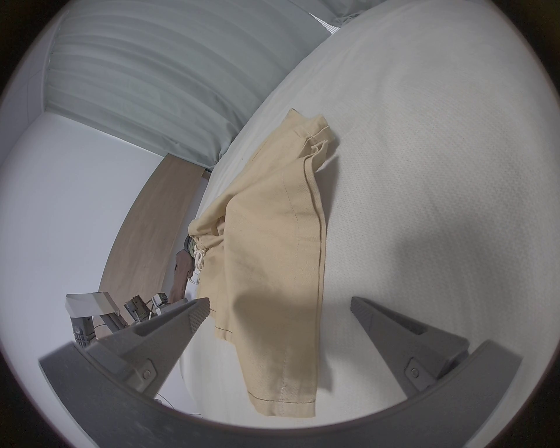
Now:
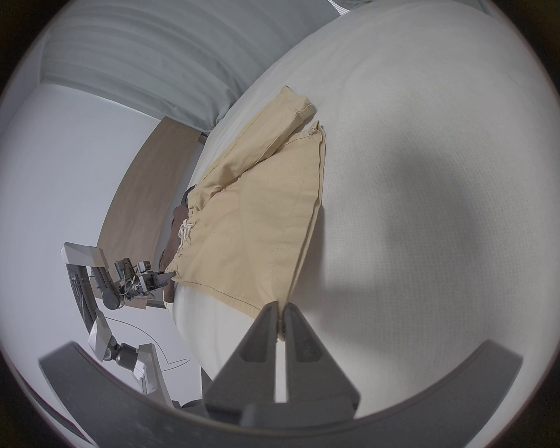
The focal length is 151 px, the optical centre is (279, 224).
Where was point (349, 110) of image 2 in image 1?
[402, 133]
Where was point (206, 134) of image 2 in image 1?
[209, 169]
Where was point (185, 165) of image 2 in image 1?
[189, 203]
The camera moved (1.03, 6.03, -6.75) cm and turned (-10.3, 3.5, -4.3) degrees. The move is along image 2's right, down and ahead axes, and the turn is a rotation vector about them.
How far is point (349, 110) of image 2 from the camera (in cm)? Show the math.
Same point in image 1: (402, 133)
Lens distortion: too large to triangulate
Depth by eye ~ 14.5 cm
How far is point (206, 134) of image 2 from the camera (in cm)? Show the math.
Same point in image 1: (209, 169)
Lens distortion: too large to triangulate
Depth by eye ~ 122.1 cm
